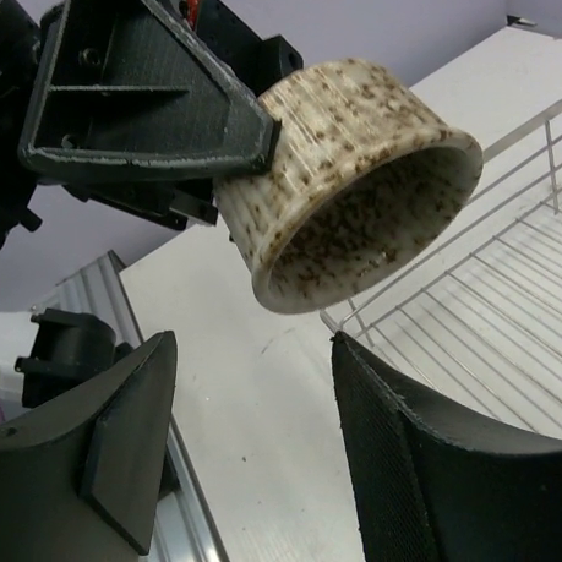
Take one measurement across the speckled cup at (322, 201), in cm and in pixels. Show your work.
Actual span ≈ 6.3 cm
Endpoints: (253, 290), (410, 90)
Span in the image = √((410 - 253)² + (290 - 90)²) = 254 px
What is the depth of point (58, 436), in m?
0.07
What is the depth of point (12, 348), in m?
0.39
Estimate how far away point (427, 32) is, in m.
0.73
